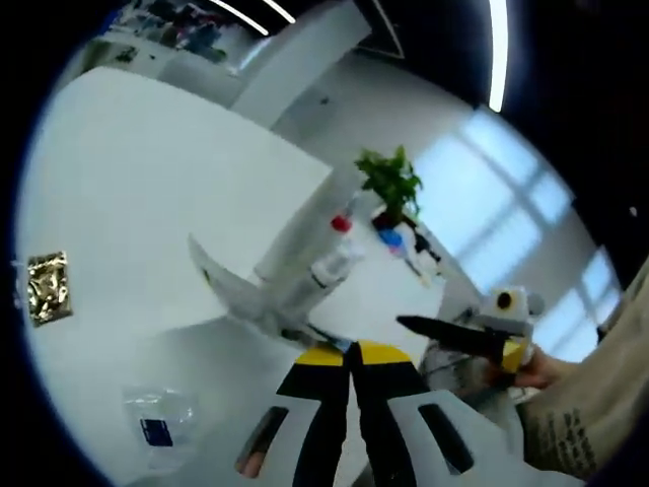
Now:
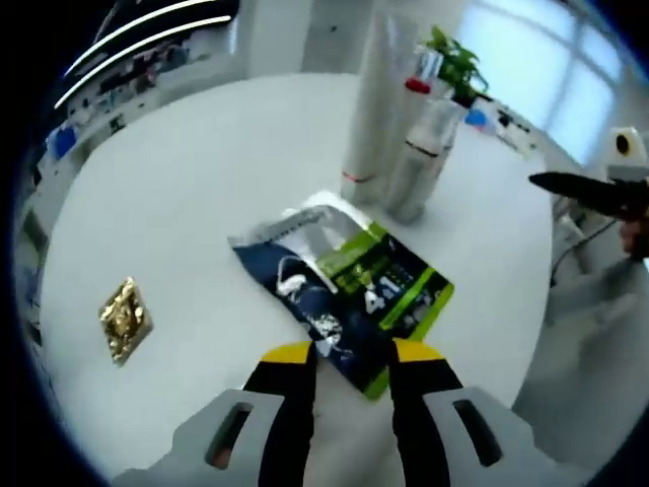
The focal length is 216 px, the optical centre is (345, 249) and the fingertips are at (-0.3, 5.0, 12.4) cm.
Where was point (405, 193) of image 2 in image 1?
[294, 302]
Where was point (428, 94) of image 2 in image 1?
[345, 233]
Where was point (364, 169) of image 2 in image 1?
[271, 273]
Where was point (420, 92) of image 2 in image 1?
[340, 231]
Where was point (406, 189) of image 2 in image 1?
[295, 300]
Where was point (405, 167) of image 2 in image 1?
[300, 286]
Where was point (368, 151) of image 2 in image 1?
[279, 263]
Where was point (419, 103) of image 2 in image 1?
[334, 238]
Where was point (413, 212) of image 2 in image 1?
[298, 313]
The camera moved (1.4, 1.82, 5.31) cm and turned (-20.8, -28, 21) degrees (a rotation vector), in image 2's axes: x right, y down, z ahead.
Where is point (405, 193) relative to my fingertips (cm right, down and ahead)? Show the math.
Same point in image 1: (294, 302)
Lens distortion: too large to triangulate
Depth ≈ 18.0 cm
Right of the camera ≈ 5.3 cm
Down from the camera ≈ -5.0 cm
Offset = (right, down, depth) − fingertips = (5.3, -5.0, 18.0) − (-0.3, 5.0, 12.4) = (5.6, -10.0, 5.6) cm
Would the fingertips close on that exact spot? no
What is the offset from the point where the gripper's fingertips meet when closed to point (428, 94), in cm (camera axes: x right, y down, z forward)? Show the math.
Same point in image 1: (345, 233)
Lens distortion: too large to triangulate
Depth ≈ 15.1 cm
Right of the camera ≈ 7.7 cm
Down from the camera ≈ -14.4 cm
Offset = (right, down, depth) − fingertips = (7.7, -14.4, 15.1) − (-0.3, 5.0, 12.4) = (8.0, -19.4, 2.7) cm
Would the fingertips close on that exact spot? no
